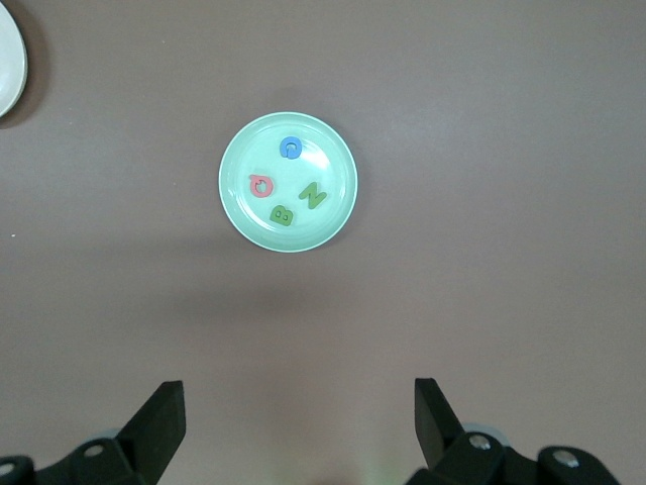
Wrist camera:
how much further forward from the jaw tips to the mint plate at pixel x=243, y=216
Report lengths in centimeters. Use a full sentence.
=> The along-axis distance from the fingertips to the mint plate at pixel x=243, y=216 works out to 42.3 cm.
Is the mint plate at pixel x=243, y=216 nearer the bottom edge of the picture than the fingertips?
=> No.
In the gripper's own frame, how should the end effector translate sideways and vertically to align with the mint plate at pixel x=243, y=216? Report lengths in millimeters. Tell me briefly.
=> Shift 106 mm left and 52 mm up.
